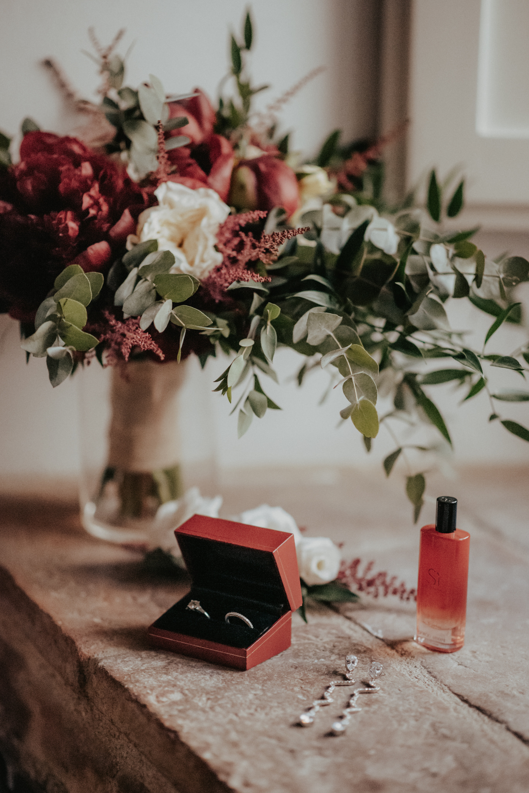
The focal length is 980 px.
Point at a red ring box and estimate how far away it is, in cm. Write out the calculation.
Location: (232, 587)
Endpoints: (210, 661), (254, 526)
Apparent size = sqrt((254 - 210)**2 + (661 - 526)**2) = 142 px
Physical size ~ 9.8 cm
Depth = focal length * physical size / apparent size = 980 * 9.8 / 142 = 67.6 cm
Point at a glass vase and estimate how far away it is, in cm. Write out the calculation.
Location: (142, 447)
Endpoints: (122, 543), (160, 364)
Apparent size = sqrt((160 - 122)**2 + (543 - 364)**2) = 183 px
Physical size ~ 16.1 cm
Depth = focal length * physical size / apparent size = 980 * 16.1 / 183 = 86.2 cm
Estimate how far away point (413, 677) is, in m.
0.659
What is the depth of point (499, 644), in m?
0.704
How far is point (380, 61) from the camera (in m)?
1.024
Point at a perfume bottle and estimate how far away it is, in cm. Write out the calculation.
Location: (443, 581)
Endpoints: (440, 651), (445, 496)
Apparent size = sqrt((445 - 440)**2 + (651 - 496)**2) = 155 px
Physical size ~ 10.8 cm
Depth = focal length * physical size / apparent size = 980 * 10.8 / 155 = 68.3 cm
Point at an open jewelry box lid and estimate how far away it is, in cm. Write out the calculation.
Location: (241, 560)
Endpoints: (174, 532), (300, 586)
Apparent size = sqrt((300 - 174)**2 + (586 - 532)**2) = 137 px
Physical size ~ 9.5 cm
Depth = focal length * physical size / apparent size = 980 * 9.5 / 137 = 68.0 cm
